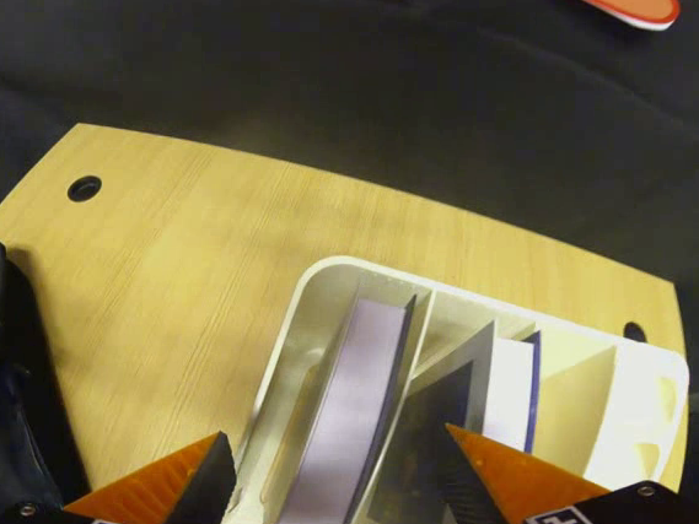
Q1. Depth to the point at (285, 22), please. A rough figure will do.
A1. 12 inches

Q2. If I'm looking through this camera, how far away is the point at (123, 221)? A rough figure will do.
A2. 18 inches

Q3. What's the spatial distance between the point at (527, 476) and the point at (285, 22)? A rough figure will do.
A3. 16 inches

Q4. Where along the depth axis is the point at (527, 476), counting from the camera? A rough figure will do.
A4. 4 inches

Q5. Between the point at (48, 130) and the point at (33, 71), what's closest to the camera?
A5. the point at (33, 71)

